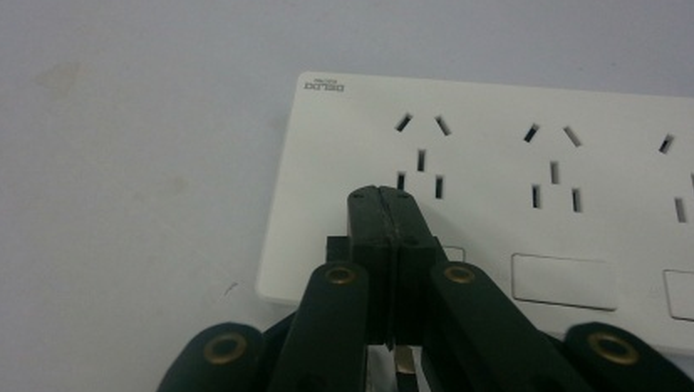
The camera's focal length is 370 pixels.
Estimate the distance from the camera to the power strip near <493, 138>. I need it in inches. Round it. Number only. 5
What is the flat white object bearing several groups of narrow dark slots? It is a power strip with several electrical sockets.
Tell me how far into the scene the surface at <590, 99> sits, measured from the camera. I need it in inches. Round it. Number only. 5
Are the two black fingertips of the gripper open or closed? The two fingertips of the gripper are closed together.
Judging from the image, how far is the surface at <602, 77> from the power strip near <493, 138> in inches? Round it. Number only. 3
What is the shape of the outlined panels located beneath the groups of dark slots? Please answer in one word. Rectangular
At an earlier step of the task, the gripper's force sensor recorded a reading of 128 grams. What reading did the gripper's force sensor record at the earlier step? 128 grams
